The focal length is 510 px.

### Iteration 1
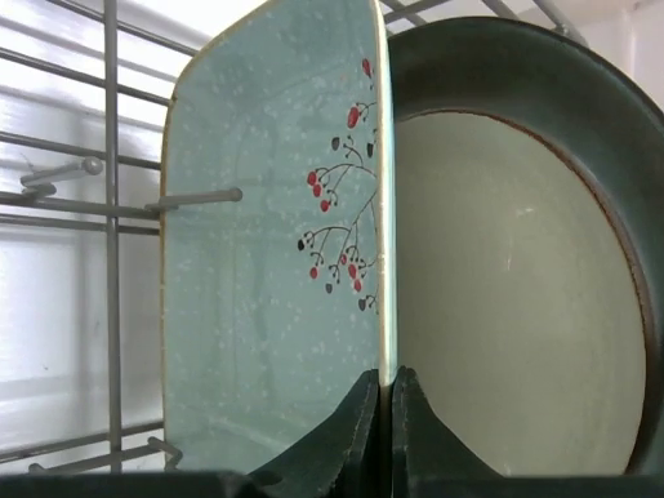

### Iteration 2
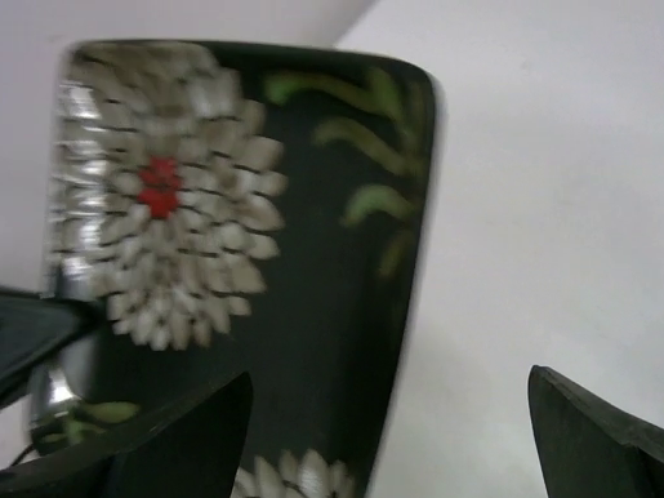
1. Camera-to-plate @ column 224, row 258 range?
0.189 meters
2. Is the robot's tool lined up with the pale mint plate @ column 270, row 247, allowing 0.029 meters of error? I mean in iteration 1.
Nope
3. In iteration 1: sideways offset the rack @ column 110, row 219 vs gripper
0.133 meters to the left
